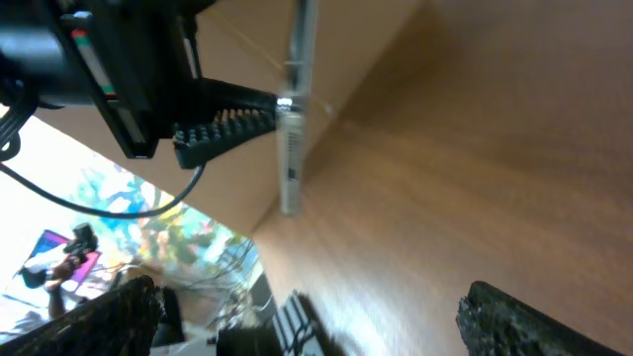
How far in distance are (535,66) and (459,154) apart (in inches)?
5.97

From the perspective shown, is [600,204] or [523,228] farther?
[523,228]

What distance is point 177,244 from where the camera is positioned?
98.44 inches

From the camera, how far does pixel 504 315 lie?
0.076m

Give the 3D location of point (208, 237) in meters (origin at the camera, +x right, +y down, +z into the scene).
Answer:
(-0.850, 0.489, 2.583)

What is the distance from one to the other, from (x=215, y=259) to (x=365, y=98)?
2.251 metres

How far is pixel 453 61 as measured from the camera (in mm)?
576

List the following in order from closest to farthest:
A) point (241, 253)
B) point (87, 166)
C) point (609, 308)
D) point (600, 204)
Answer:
1. point (609, 308)
2. point (600, 204)
3. point (87, 166)
4. point (241, 253)

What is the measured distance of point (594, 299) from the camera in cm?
25.2

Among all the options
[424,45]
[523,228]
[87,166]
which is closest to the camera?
[523,228]

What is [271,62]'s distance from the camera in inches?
31.12

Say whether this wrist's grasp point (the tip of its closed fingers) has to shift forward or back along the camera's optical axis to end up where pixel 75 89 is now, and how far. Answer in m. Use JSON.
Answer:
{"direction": "forward", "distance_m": 0.063}

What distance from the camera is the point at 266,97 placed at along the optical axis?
21.2 centimetres

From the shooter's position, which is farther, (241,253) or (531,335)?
(241,253)

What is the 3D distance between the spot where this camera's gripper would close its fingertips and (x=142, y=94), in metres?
0.123

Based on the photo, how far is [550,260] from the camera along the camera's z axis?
0.289m

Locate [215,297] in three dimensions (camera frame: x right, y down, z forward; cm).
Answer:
(-82.7, 100.7, 268.3)

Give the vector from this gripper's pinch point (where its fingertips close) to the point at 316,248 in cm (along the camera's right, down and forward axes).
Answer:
(0.6, 9.6, 49.3)

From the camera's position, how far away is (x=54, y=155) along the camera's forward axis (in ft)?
6.544

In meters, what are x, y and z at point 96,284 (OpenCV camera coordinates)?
(-1.577, 0.778, 2.308)

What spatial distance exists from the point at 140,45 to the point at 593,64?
45.6 cm

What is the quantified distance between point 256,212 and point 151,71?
733mm

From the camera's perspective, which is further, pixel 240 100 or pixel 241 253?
pixel 241 253

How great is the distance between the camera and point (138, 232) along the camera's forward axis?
237.2cm

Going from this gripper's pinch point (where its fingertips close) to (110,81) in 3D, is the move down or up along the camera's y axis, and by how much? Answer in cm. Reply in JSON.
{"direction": "up", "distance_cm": 7.7}

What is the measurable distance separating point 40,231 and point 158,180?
1.879 meters

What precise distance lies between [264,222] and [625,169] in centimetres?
70.1
